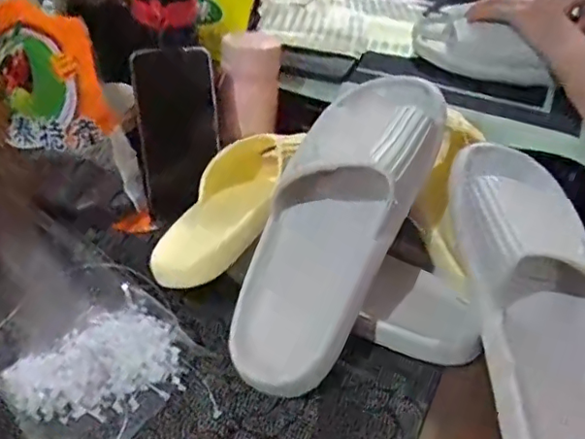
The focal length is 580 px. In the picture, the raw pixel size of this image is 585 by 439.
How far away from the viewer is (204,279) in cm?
49.6

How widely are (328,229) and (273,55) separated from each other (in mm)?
264

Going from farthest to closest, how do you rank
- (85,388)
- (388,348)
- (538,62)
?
1. (538,62)
2. (388,348)
3. (85,388)

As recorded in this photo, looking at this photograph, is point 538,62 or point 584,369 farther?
point 538,62

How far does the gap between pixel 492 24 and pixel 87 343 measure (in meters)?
0.607

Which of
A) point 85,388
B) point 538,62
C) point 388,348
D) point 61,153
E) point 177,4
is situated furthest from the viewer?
point 538,62

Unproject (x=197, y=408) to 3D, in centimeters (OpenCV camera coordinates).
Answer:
(-6.7, 13.2, 40.8)

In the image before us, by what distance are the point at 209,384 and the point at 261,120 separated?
1.086 feet

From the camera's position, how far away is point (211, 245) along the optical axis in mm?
518

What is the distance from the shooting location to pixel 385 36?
823 mm

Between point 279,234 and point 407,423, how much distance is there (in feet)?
0.561

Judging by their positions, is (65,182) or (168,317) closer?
(168,317)

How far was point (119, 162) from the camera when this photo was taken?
55.6 cm

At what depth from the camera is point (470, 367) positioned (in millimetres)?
443

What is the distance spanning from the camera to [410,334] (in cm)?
45.9

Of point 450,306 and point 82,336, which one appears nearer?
point 82,336

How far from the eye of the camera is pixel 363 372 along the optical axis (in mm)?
448

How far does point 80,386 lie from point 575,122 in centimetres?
57.2

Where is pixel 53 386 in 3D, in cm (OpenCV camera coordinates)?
(-16.3, 11.4, 39.8)

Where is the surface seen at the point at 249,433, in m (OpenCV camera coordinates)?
(-0.029, 0.148, 0.401)

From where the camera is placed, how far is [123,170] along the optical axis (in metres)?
0.561

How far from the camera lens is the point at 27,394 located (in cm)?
39.2

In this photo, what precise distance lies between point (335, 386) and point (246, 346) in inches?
2.91
